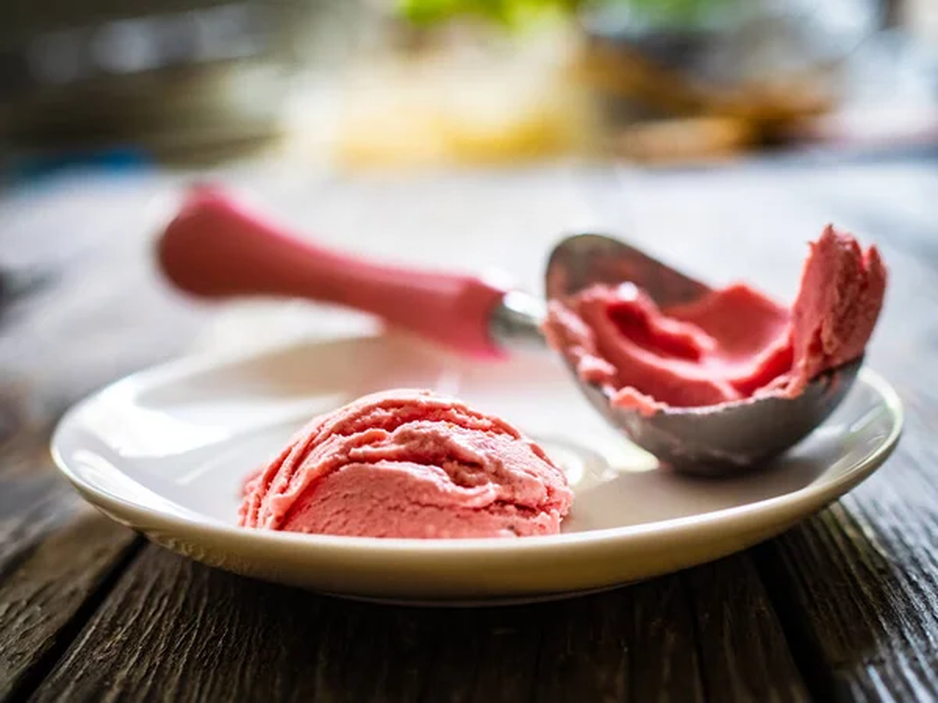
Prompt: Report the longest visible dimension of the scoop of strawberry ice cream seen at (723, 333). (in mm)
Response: 64 millimeters

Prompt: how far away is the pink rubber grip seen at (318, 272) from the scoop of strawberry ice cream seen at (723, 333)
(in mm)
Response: 122 millimeters

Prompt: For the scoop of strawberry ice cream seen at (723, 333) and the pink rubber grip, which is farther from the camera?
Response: the pink rubber grip

